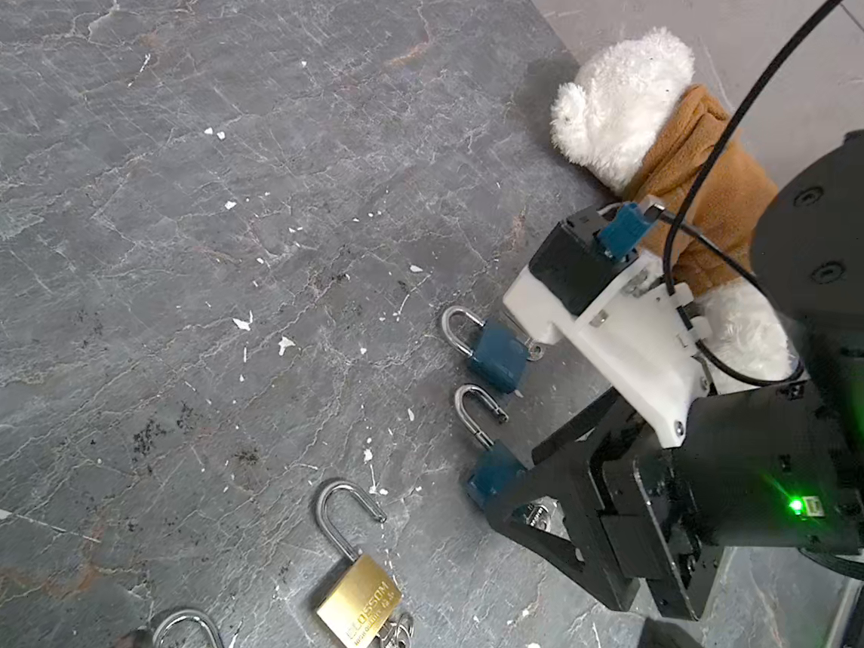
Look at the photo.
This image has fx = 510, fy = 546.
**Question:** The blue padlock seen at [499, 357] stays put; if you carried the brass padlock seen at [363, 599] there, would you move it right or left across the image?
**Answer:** right

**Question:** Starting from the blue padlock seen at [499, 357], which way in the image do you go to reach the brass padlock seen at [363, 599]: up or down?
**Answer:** down

